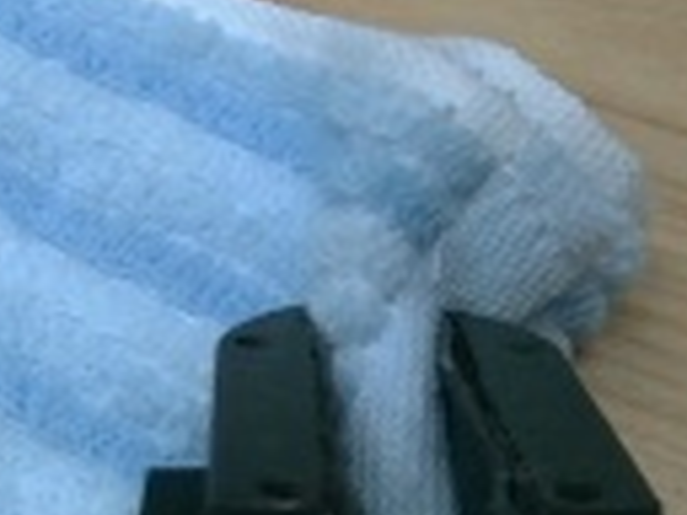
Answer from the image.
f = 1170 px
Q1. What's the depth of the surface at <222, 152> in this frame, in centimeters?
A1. 9.9 centimeters

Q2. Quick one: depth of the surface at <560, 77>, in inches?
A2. 5.4 inches

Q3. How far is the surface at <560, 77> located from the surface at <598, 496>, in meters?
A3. 0.075 meters

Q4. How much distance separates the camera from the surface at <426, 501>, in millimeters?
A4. 84 millimeters

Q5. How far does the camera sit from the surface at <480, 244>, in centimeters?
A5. 9.5 centimeters

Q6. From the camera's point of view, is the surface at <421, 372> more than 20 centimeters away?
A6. no

